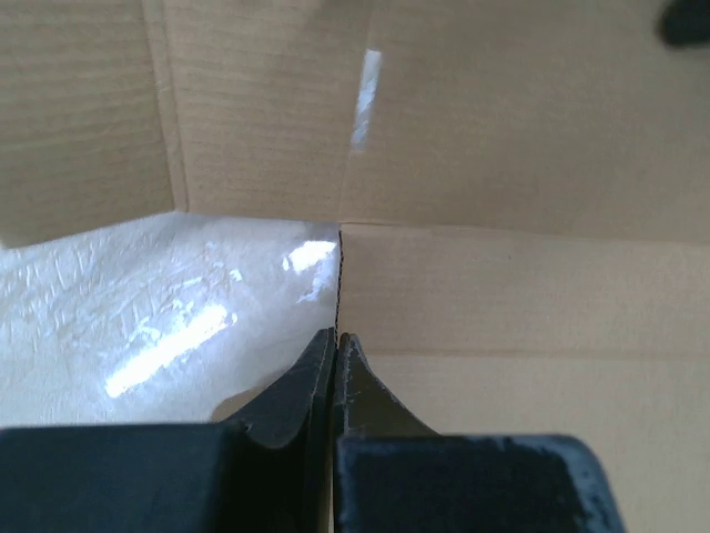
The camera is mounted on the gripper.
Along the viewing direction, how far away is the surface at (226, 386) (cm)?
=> roughly 17.4 centimeters
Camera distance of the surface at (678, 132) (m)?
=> roughly 0.154 meters
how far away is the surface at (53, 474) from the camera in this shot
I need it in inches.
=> roughly 1.2 inches
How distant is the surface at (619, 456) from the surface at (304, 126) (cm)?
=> roughly 18.8 centimeters
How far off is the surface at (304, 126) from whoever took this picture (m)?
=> roughly 0.139 meters
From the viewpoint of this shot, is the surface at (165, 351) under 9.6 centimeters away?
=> no
